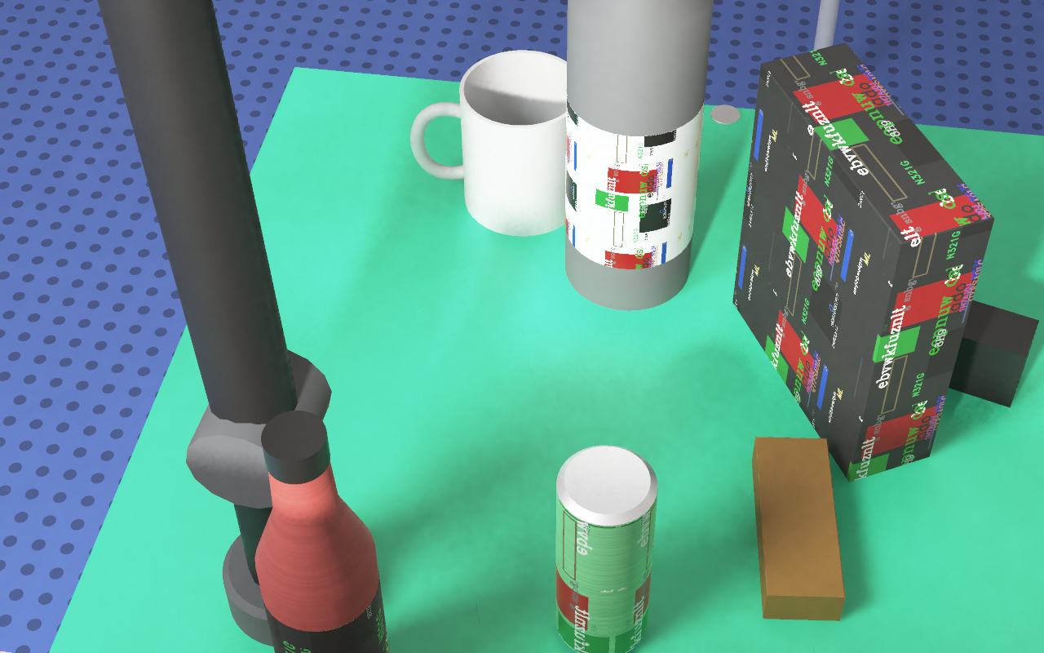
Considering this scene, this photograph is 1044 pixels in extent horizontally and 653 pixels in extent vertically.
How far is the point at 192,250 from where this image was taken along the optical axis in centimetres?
71.7

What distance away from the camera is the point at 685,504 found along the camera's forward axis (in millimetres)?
993

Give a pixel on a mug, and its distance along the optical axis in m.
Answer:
(506,155), 1.107 m

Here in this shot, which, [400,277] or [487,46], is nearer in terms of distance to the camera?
[400,277]

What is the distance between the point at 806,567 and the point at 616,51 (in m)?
0.32

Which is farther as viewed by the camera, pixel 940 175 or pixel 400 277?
pixel 400 277

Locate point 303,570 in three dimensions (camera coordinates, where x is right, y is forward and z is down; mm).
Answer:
(-105, 773, 117)

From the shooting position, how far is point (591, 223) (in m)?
1.06

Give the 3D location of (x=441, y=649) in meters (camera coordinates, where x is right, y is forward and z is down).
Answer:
(-0.046, 0.925, 0.185)

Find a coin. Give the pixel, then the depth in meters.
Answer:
(725, 115), 1.248 meters

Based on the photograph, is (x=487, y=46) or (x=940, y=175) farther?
(x=487, y=46)

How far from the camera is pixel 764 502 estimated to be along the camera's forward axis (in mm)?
962

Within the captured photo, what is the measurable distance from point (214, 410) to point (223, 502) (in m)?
0.20

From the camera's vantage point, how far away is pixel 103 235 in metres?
2.44

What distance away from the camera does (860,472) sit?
999 millimetres

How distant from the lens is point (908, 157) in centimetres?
90.1

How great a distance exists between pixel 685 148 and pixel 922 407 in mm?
217

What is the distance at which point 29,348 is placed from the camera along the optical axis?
228.0 cm

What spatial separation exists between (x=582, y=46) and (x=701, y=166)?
26.6 cm
